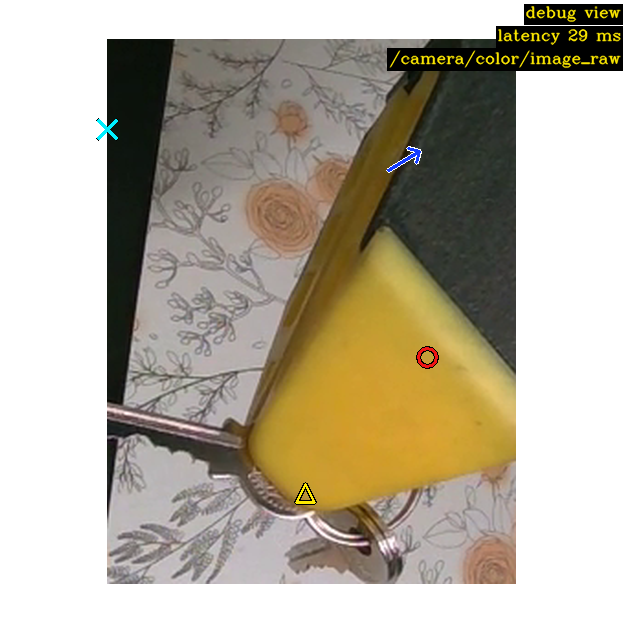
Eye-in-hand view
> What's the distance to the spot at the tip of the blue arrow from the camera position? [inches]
3.4
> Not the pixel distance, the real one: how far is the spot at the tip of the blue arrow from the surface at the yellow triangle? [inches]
1.9
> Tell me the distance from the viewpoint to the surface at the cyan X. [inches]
5.0
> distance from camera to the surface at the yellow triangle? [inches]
3.9
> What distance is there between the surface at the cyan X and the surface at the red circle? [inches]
2.9
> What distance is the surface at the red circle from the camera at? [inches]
3.4
